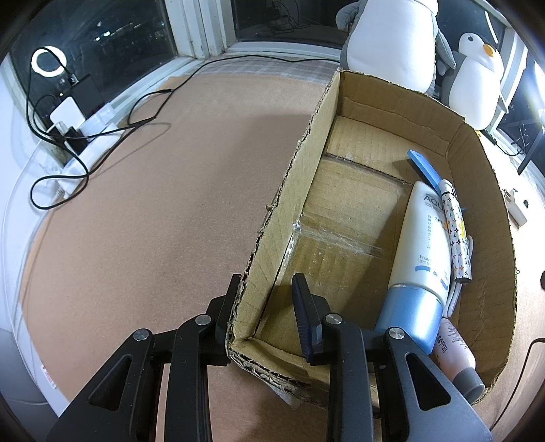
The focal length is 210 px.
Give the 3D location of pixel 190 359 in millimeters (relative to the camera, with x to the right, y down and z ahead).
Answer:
(-25, 44, 56)

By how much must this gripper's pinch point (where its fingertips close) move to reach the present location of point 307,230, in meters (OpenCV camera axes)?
(0.029, -0.032, 0.018)

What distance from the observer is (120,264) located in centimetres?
15.1

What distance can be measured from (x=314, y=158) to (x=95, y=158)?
11.28 inches

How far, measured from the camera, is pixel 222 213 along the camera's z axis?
0.166m

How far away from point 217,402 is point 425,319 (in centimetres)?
13.6

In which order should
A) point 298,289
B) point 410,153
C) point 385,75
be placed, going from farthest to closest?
point 385,75 → point 410,153 → point 298,289

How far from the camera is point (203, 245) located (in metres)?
0.154

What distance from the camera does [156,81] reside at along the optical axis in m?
0.322

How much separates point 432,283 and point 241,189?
157 mm

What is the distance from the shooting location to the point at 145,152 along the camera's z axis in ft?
0.710

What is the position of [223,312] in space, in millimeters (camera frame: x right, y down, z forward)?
(-17, 35, 79)

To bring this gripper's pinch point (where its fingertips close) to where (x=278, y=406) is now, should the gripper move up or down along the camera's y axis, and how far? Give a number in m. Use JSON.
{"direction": "down", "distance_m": 0.081}

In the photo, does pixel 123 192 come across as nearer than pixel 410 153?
No

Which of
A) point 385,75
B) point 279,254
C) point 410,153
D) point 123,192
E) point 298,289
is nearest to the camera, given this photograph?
point 298,289

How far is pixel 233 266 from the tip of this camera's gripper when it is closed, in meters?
0.028

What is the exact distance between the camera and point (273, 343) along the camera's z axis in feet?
0.375

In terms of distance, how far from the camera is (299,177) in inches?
4.82

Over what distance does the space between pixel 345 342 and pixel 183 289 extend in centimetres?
11.7

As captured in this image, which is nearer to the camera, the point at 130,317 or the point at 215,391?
the point at 215,391

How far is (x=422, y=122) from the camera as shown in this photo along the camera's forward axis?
16.9 centimetres

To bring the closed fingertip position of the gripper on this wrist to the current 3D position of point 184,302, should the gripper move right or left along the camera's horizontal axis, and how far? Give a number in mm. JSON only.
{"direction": "left", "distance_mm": 58}

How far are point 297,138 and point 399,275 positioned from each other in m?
0.162

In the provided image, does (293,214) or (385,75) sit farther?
(385,75)

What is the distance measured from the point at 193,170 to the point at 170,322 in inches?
5.45

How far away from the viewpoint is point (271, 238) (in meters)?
0.098

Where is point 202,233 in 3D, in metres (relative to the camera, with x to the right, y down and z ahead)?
(-0.050, 0.005, 0.159)
